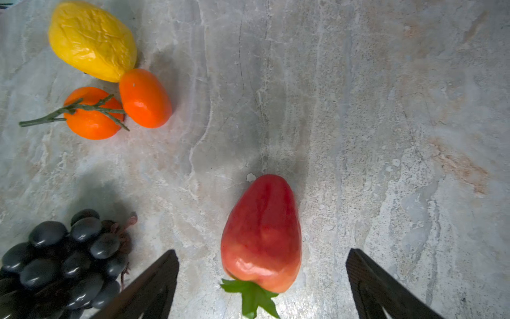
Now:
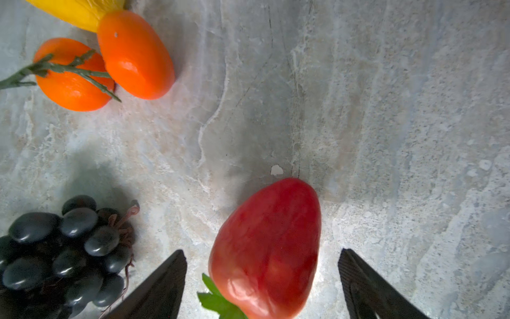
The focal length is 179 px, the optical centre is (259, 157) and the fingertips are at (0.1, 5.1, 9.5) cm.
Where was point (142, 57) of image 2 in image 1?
[150, 98]
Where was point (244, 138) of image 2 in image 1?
[225, 154]
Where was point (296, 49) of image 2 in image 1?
[260, 90]
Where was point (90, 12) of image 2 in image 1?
[113, 69]
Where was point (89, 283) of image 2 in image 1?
[92, 282]
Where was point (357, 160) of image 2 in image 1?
[309, 165]
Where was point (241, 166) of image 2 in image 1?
[223, 176]
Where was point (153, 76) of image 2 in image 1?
[157, 111]
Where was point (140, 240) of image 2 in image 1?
[136, 248]
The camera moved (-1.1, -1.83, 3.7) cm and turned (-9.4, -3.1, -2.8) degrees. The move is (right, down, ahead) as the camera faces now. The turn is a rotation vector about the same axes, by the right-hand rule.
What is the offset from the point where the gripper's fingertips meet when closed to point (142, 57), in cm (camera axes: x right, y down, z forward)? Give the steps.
In image 1: (150, 98)
Lens distortion: small
Corrected for the turn = (150, 98) rotated by (9.4, 3.1, 2.8) degrees = (159, 60)
Shift in x = 159 - 142 = 17 px
Pixels from centre = 159 - 259 = -100 px
Depth = (focal length * move right - pixels from centre * move ahead) / shift = (179 * (-1.1) - (-100) * 3.7) / 17 = (-196.9 - (-370)) / 17 = 173.1 / 17 = 10.2 cm
Right of the camera ~ -6.7 cm
Down from the camera ~ -5.4 cm
Offset = (right, down, depth) - fingertips = (-6.7, -5.4, 10.2) - (0.1, 5.1, 9.5) = (-6.8, -10.5, 0.7) cm
Between the fingers? no
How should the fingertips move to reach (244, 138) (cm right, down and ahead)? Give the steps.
In image 1: (225, 154)
Lens distortion: small
Corrected for the turn = (225, 154) rotated by (9.4, 3.1, 2.8) degrees = (235, 123)
Shift in y = 123 - 138 = -15 px
Pixels from centre = 123 - 157 = -34 px
Depth = (focal length * move down - pixels from centre * move ahead) / shift = (179 * (-1.83) - (-34) * 3.7) / (-15) = (-327.57 - (-125.8)) / (-15) = -201.77 / (-15) = 13.5 cm
Right of the camera = (x - centre x) * depth / focal length = (244 - 259) * 13.5 / 179 = -1.1 cm
Down from the camera = (y - centre y) * depth / focal length = (138 - 157) * 13.5 / 179 = -1.4 cm
Offset = (right, down, depth) - fingertips = (-1.1, -1.4, 13.5) - (0.1, 5.1, 9.5) = (-1.2, -6.5, 4.0) cm
Between the fingers? no
